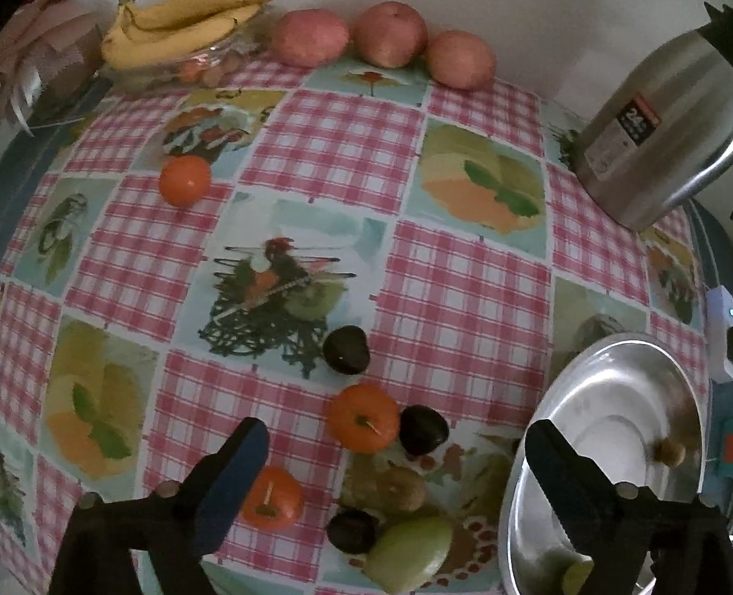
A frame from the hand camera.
- How far is it from the surface at (473, 235) over to the surface at (174, 258) (millimeters)? A rough figure will do.
- 210 mm
- How far is it from the surface at (139, 436) over to the surface at (490, 167) (millimeters)? A rough figure will do.
- 326 mm
- How far is it from the surface at (540, 368) over to the surface at (632, 427) (millimeters)? A rough figure will do.
- 111 mm
- Along the viewing direction, how far away is the surface at (519, 411) (millimeters)? A rough figure will do.
- 184 mm
- the surface at (540, 368) vs the surface at (490, 167), which is further away
- the surface at (490, 167)
- For this image, determine the depth of the surface at (473, 235). Report lengths in millimeters. A rough figure will do.
- 221 mm
- Which of these is closer to the viewer: the surface at (139, 436) or the surface at (632, 427)?
- the surface at (139, 436)
